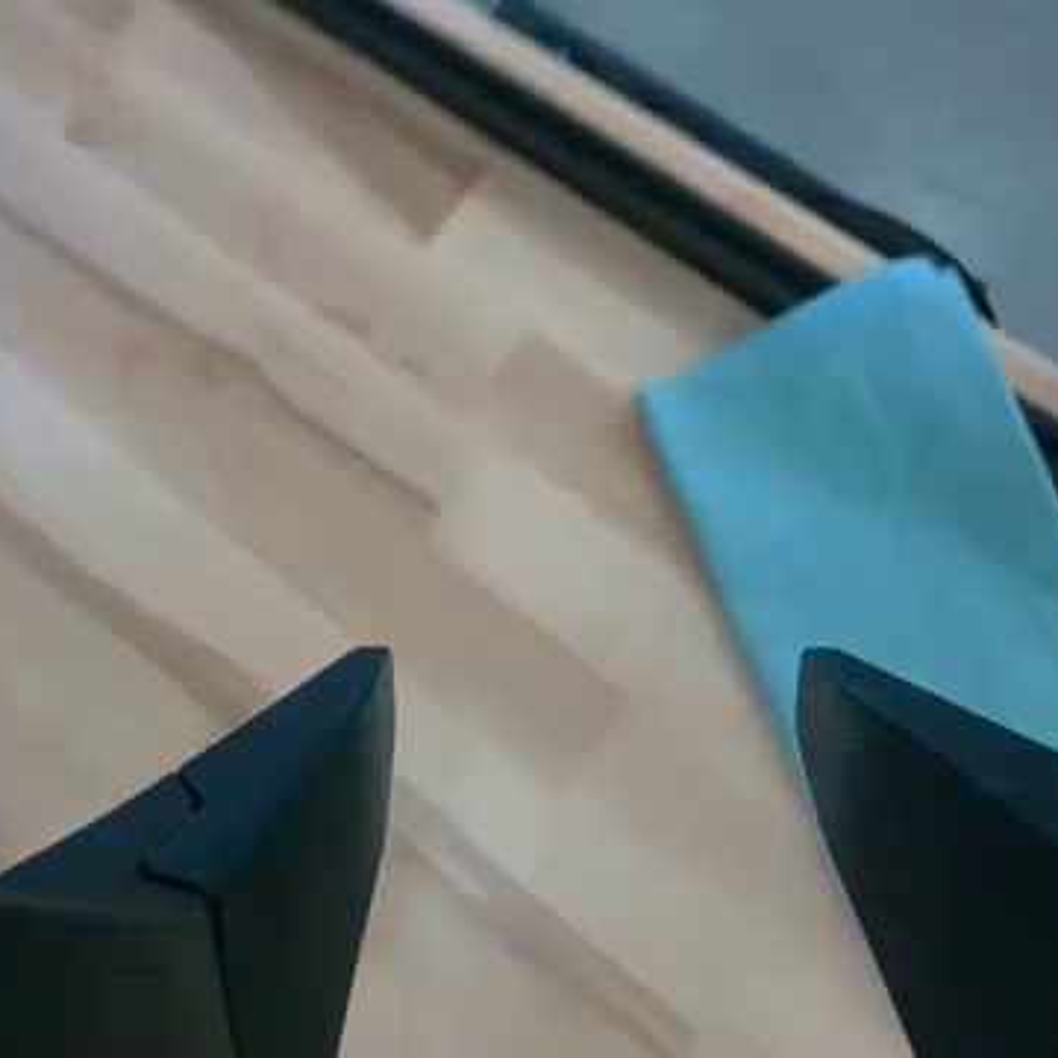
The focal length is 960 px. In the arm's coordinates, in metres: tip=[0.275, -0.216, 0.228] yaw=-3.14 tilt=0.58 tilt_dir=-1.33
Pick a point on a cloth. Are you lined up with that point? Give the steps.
Cloth: at (889, 530)
Where the gripper would land: (657, 707)
Error right in the picture ≈ 0.081 m
Error up in the picture ≈ 0.061 m
Picture right, in the arm's axes = (cos(yaw), sin(yaw)) = (cos(-3.14), sin(-3.14)) = (-1.000, -0.002)
Picture up, in the arm's axes = (-sin(yaw), cos(yaw)) = (0.002, -1.000)
Move = error right × picture right + error up × picture up = 0.081 × (-1.000, -0.002) + 0.061 × (0.002, -1.000) = (-0.081, -0.061) m
New position = tip + move = (0.275, -0.216) + (-0.081, -0.061) = (0.194, -0.277) m
Length of the move = √((-0.081)² + (-0.061)²) = 0.101 m
Lined up (within 0.02 m)? 0.101 ≥ 0.02, so no
